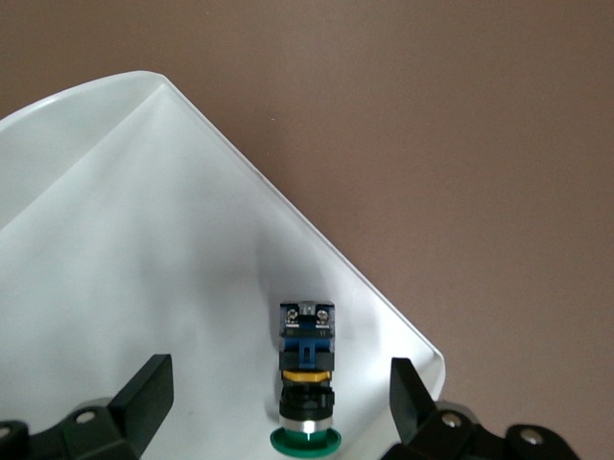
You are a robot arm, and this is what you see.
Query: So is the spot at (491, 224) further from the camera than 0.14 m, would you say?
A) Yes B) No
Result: A) Yes
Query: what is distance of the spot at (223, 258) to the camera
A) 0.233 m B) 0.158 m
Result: A) 0.233 m
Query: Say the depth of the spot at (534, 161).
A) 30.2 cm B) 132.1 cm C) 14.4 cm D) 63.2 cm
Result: A) 30.2 cm
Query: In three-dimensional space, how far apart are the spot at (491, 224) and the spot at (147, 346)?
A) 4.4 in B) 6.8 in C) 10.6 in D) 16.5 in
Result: C) 10.6 in
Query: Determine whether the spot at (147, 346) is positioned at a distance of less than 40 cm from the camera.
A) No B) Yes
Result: B) Yes
